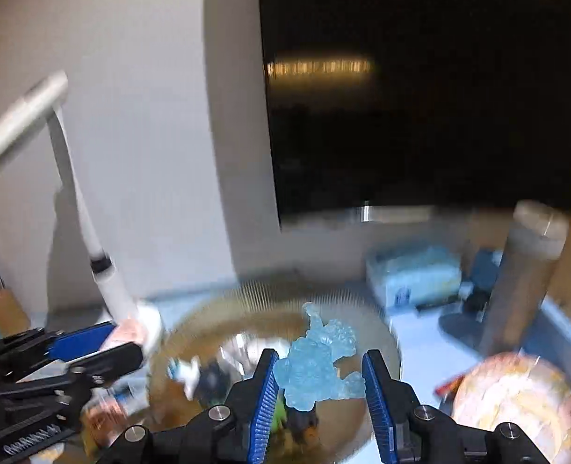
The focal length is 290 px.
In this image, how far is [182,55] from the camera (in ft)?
1.10

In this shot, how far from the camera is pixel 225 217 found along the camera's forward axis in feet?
1.45

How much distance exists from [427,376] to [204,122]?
0.45 meters

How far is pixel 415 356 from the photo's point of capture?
31.9 cm

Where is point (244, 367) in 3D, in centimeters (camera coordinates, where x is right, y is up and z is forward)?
(-5.2, -15.9, 31.3)

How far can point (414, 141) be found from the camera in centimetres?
29.0

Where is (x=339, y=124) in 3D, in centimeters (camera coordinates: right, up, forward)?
(5.3, 11.5, 28.7)

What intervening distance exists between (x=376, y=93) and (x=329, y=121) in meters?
0.06

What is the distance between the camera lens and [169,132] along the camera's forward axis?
381 millimetres

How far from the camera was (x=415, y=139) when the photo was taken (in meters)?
0.29

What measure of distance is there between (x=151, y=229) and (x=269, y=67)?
12.35 inches

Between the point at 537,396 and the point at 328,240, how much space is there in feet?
1.27

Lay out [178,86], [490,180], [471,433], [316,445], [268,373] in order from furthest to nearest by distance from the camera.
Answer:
[178,86] → [490,180] → [316,445] → [268,373] → [471,433]

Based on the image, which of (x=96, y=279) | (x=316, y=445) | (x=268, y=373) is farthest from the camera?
(x=96, y=279)

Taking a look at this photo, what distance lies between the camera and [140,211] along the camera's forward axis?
0.43 m

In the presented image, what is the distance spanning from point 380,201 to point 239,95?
0.24 meters

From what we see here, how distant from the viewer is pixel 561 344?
0.677 feet

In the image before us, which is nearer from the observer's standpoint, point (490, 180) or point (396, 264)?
point (490, 180)

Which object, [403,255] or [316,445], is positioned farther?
[403,255]

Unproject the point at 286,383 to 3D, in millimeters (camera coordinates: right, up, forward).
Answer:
(-1, -62, 107)

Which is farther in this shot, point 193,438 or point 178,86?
point 178,86

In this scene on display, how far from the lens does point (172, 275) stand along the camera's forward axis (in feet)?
1.58

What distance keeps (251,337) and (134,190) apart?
29.2 cm
